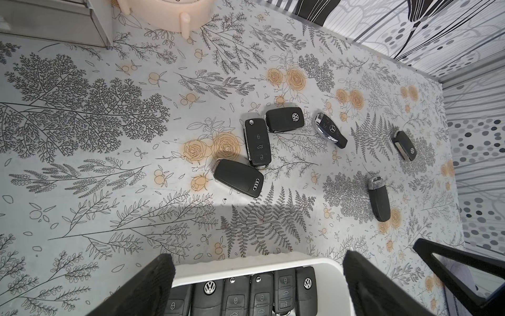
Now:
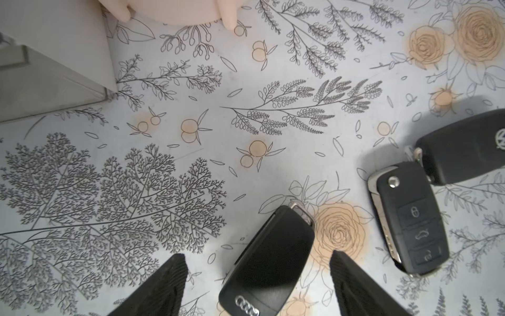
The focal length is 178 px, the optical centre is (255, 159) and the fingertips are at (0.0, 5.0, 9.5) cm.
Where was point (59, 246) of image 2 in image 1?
[49, 119]
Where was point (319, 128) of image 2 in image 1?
[223, 97]
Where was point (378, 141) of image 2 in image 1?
[250, 110]
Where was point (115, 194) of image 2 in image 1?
[99, 99]
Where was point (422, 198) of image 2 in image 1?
[262, 132]
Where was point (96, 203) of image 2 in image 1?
[84, 101]
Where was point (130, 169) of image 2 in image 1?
[112, 88]
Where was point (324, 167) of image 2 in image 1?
[224, 115]
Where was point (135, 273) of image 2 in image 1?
[103, 145]
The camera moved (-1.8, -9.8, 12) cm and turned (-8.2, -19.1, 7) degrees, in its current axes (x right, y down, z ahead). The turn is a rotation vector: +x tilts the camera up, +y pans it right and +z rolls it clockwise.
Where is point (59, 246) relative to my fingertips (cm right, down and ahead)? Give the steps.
In image 1: (49, 119)
Lens distortion: small
Corrected for the turn = (49, 119) rotated by (8.2, 19.1, -7) degrees = (145, 122)
Shift in y = 122 - 246 = -124 px
Pixels from centre = 122 - 159 = -37 px
Depth = (focal length × move down - pixels from centre × move ahead) / shift = (178 × (-9.8) - (-37) × 12) / (-124) = (-1744.4 - (-444)) / (-124) = -1300.4 / (-124) = 10.5 cm
Right of the camera ≈ -11.6 cm
Down from the camera ≈ 4.8 cm
From the fingertips = (right, down, depth) - fingertips = (-11.6, 4.8, 10.5) - (0.0, 5.0, 9.5) = (-11.6, -0.2, 1.0) cm
If I closed now, would that point be between the fingertips? no
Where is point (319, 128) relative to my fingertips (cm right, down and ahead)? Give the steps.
In image 1: (223, 97)
Lens distortion: small, but non-square pixels can throw off triangulation
Depth ≈ 12.3 cm
Right of the camera = (x - centre x) × depth / focal length = (319 - 255) × 12.3 / 178 = 4.4 cm
Down from the camera = (y - centre y) × depth / focal length = (128 - 159) × 12.3 / 178 = -2.1 cm
From the fingertips = (right, down, depth) - fingertips = (4.4, -2.1, 12.3) - (0.0, 5.0, 9.5) = (4.4, -7.1, 2.8) cm
If I closed now, would that point be between the fingertips? no
